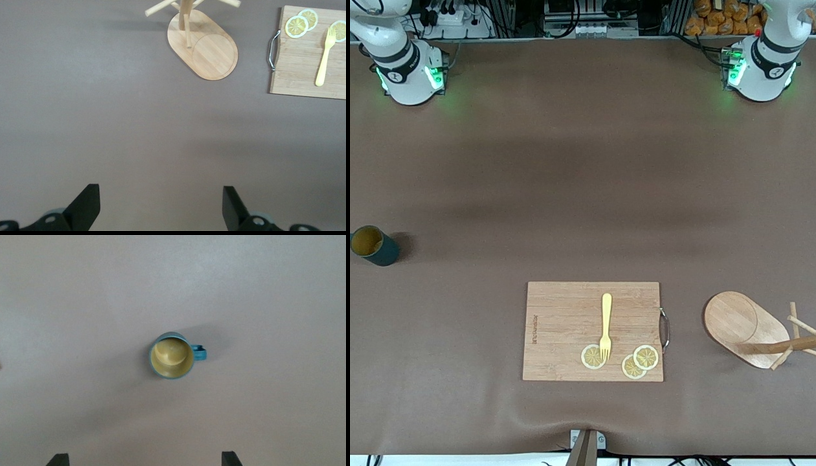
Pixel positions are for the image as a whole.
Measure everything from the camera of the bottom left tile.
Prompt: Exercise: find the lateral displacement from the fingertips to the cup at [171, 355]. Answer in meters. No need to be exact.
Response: Right by 0.03 m

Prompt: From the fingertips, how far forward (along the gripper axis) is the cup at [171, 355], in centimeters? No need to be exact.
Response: 41 cm

